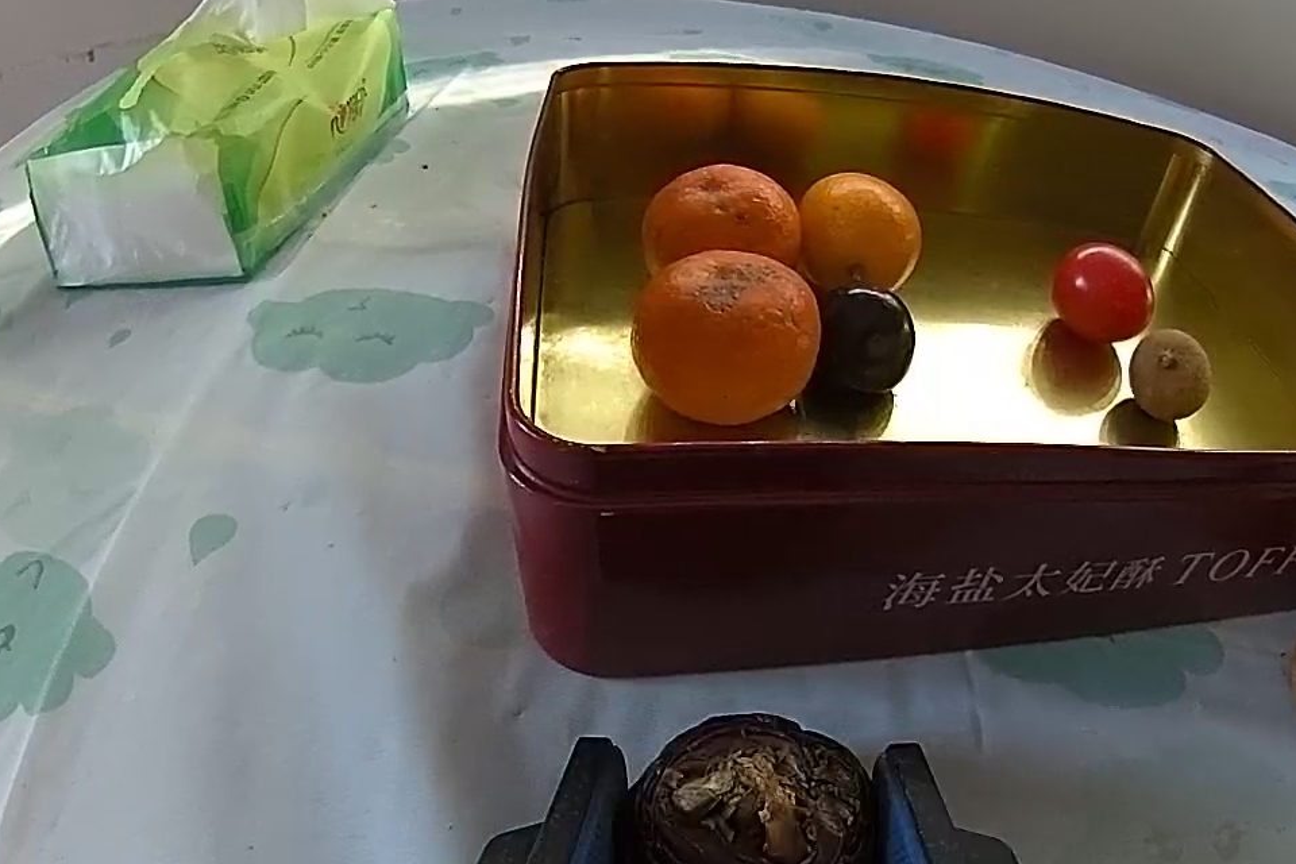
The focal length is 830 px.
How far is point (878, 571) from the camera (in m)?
0.130
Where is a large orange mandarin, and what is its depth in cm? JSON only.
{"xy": [729, 330], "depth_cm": 16.5}
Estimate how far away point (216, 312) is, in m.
0.201
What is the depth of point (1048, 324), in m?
0.234
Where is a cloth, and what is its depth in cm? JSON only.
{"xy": [92, 635], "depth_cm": 13.1}
